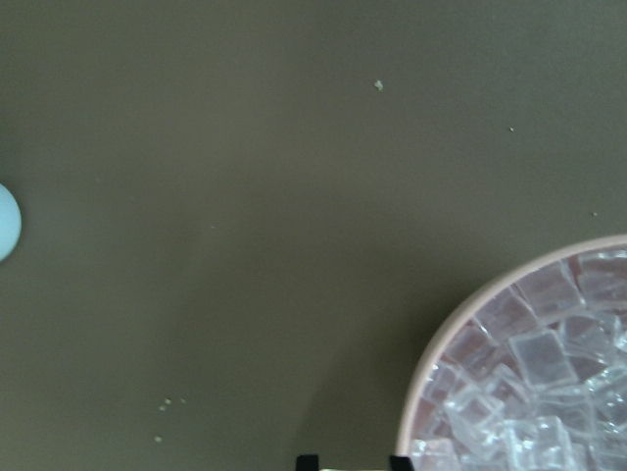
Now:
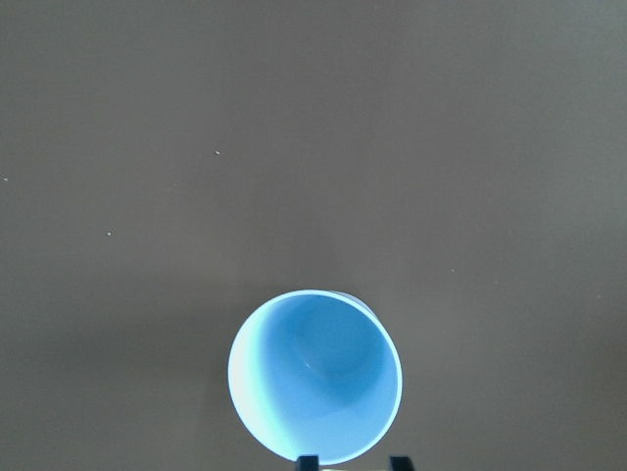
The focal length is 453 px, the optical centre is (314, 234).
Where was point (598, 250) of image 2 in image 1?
[222, 184]
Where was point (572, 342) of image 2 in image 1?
[185, 261]
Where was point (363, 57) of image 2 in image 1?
out of view
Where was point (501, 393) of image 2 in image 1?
[118, 296]
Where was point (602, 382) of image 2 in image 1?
[203, 299]
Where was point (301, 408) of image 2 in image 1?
out of view
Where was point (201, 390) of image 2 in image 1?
out of view
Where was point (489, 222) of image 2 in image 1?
[140, 141]
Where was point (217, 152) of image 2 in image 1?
out of view
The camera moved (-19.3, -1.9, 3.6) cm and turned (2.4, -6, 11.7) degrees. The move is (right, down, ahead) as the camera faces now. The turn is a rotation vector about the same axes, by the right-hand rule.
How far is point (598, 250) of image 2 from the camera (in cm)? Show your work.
Same point in image 1: (222, 184)
Lens distortion: small
Without the rotation = (222, 184) rotated by (-2.4, 6, -11.7) degrees = (264, 218)
Parallax in x = 264 - 598 = -334 px
Pixels from centre = 264 - 314 = -50 px
Depth = (focal length * move right - pixels from centre * move ahead) / parallax = (453 * (-19.3) - (-50) * 3.6) / (-334) = (-8742.9 - (-180)) / (-334) = -8562.9 / (-334) = 25.6 cm
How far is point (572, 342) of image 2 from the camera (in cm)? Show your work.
Same point in image 1: (185, 261)
Lens distortion: small
Without the rotation = (185, 261) rotated by (-2.4, 6, -11.7) degrees = (244, 300)
Parallax in x = 244 - 572 = -328 px
Pixels from centre = 244 - 314 = -70 px
Depth = (focal length * move right - pixels from centre * move ahead) / parallax = (453 * (-19.3) - (-70) * 3.6) / (-328) = (-8742.9 - (-252)) / (-328) = -8490.9 / (-328) = 25.9 cm
